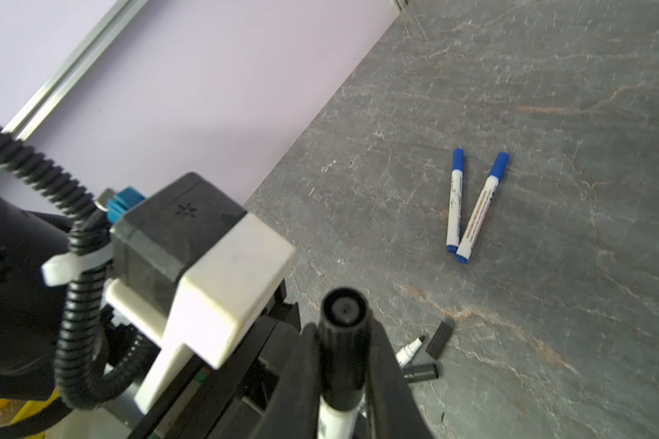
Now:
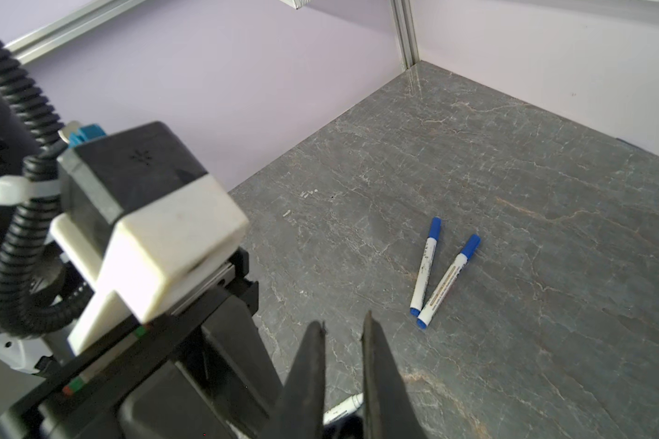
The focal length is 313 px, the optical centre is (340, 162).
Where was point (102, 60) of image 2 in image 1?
[105, 99]
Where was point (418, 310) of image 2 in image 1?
[455, 246]
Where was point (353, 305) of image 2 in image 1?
[390, 260]
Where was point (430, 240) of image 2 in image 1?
[455, 173]
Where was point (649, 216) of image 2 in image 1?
out of view
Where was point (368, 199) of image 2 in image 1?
[386, 153]
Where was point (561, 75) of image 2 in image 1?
out of view
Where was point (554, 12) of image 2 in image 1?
out of view
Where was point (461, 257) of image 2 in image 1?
[491, 179]
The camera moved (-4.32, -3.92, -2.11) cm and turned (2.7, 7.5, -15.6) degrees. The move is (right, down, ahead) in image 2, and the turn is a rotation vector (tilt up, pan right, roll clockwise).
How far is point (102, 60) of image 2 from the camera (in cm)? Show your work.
Match in image 1: (105, 99)
Lens distortion: small
With the camera's turn undone = (105, 99) rotated by (-2.7, -7.5, 15.6) degrees = (66, 35)
Shift in x = 66 - 102 = -36 px
Pixels from centre = 66 - 340 = -274 px
Depth = (focal length · move right - pixels from centre · move ahead) / shift = (313 · (-4.32) - (-274) · (-2.11)) / (-36) = (-1352.16 - 578.14) / (-36) = -1930.3 / (-36) = 53.6 cm
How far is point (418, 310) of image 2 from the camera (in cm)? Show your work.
Match in image 1: (455, 246)
Lens distortion: small, but non-square pixels can throw off triangulation
Estimated depth ≈ 39.3 cm
